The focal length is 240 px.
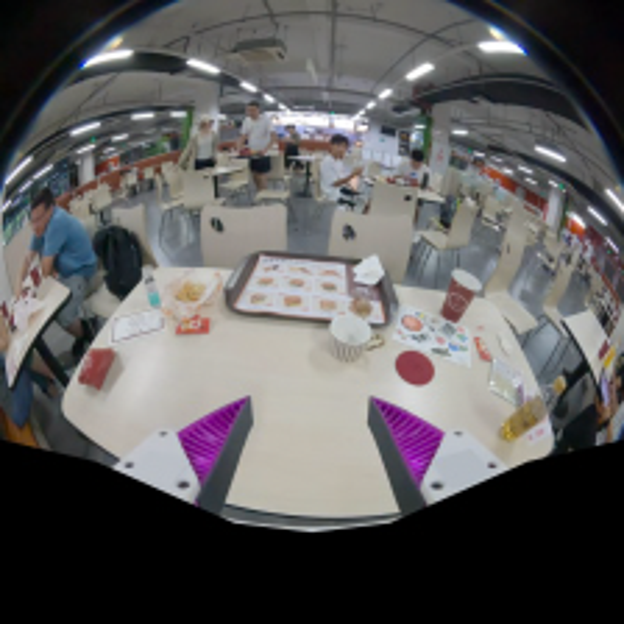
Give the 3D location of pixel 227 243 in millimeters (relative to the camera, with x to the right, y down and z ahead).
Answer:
(-347, -268, 909)

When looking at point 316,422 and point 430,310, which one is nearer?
point 316,422

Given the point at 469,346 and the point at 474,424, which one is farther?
the point at 469,346

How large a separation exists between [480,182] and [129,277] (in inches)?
287.50

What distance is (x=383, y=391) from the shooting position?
1.405 feet

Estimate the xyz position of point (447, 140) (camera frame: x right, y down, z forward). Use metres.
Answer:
(3.629, -4.619, 4.557)

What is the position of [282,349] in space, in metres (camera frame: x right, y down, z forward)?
(-0.063, 0.080, 0.492)

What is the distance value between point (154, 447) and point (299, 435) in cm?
31.9

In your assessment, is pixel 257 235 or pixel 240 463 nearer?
pixel 240 463

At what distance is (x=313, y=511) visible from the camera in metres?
0.26

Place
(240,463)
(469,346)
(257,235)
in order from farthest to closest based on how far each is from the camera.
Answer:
(257,235) → (469,346) → (240,463)

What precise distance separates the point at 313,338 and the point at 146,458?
1.526ft

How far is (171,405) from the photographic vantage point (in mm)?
363

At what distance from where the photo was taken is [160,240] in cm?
250.8

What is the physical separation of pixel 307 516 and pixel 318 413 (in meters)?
0.18

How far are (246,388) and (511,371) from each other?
2.088 ft

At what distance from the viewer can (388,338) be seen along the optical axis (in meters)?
0.54

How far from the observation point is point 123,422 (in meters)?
0.31

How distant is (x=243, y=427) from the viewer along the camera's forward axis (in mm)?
116

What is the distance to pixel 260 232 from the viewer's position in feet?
2.93

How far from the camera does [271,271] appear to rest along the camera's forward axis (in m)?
0.71

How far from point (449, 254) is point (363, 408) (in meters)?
3.26

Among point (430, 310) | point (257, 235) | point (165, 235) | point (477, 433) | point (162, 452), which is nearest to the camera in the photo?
point (162, 452)
